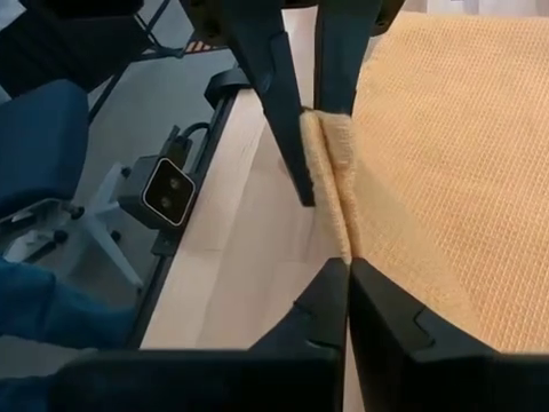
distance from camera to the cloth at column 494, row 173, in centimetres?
Its depth is about 24.8 cm.
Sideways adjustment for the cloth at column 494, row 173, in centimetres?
Maybe 11.1 cm right.
